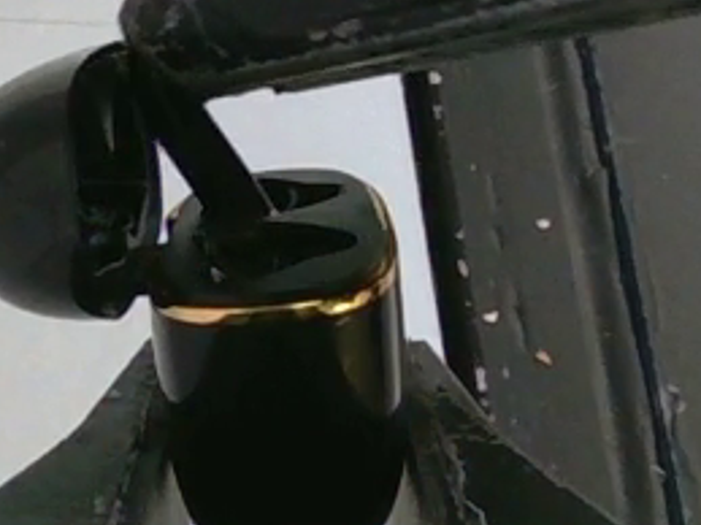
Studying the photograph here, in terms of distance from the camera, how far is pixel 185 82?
0.117 metres

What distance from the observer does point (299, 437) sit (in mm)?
100

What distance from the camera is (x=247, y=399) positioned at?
9.7 cm

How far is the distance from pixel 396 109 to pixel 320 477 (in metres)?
0.298

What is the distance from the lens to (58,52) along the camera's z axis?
36.5 cm

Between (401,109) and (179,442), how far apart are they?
0.298 meters

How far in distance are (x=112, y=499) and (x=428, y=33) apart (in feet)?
0.158

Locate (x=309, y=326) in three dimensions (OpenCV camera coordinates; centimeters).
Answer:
(-0.3, 0.5, 9.6)

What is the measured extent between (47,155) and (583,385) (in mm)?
308

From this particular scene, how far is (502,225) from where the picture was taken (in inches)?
15.26

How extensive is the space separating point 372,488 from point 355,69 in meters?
0.039

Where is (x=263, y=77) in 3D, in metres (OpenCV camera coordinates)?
(-0.009, -0.018, 0.114)

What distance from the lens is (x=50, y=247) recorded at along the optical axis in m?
0.093

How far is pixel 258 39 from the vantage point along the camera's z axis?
0.113 metres

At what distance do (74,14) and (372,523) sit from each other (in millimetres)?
295

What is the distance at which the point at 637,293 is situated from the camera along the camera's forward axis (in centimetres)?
39.2

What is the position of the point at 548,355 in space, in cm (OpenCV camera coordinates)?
(6.3, 3.0, 38.0)

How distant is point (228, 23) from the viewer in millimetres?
114
